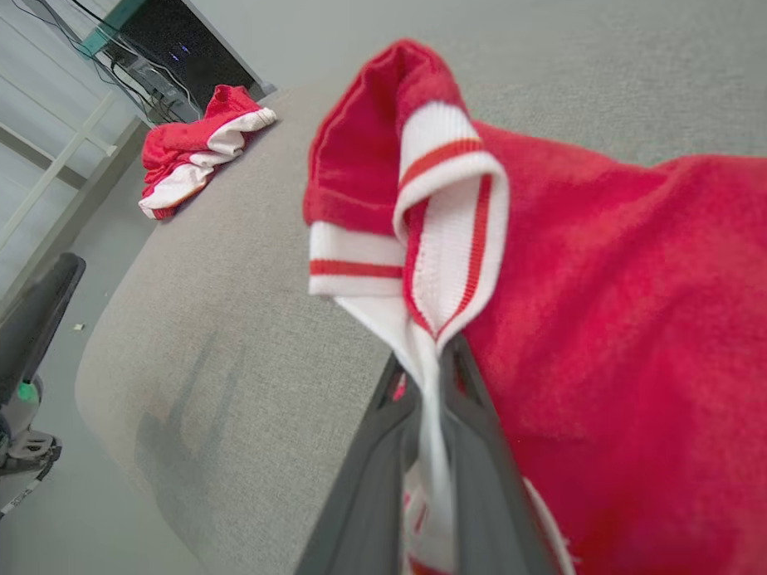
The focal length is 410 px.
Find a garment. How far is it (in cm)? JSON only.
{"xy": [188, 148], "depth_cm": 46.8}
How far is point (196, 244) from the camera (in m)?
0.411
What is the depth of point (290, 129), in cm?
44.2
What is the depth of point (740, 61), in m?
0.203
